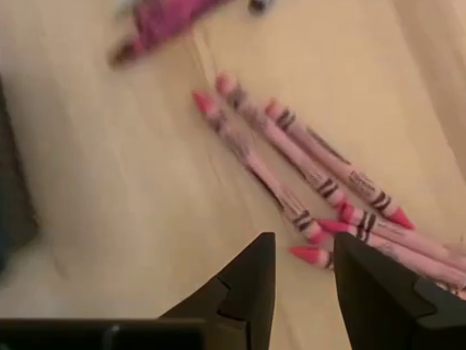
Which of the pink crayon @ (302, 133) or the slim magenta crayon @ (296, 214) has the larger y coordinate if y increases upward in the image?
The pink crayon

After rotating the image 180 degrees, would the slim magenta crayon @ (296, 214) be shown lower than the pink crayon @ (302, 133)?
No

